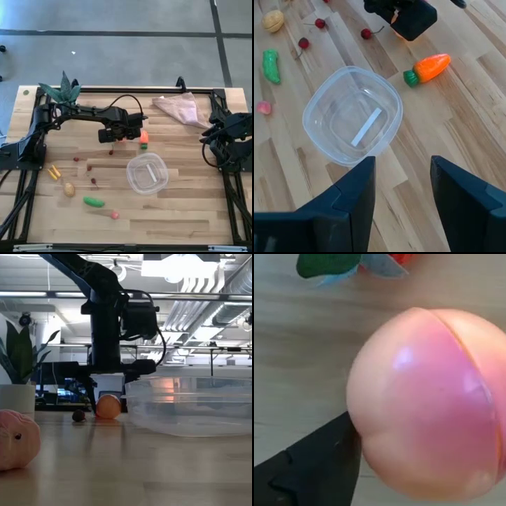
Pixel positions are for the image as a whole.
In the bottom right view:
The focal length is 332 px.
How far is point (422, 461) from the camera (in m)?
0.08
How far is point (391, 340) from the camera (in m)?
0.09
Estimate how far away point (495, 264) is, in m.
0.10
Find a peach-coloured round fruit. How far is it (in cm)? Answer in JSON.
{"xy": [438, 412], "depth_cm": 8.0}
